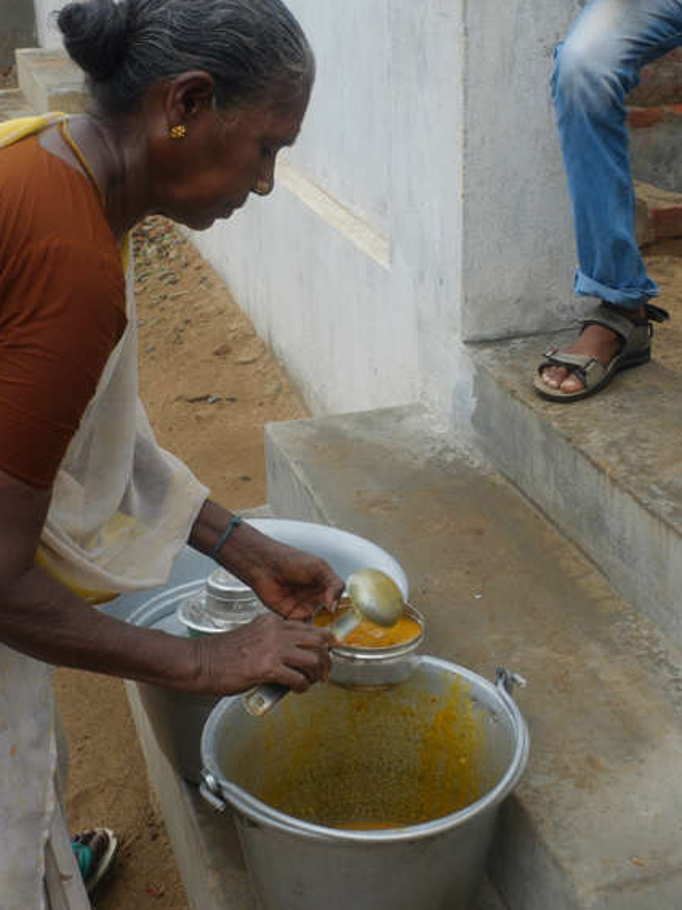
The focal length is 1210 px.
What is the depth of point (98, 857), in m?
2.709
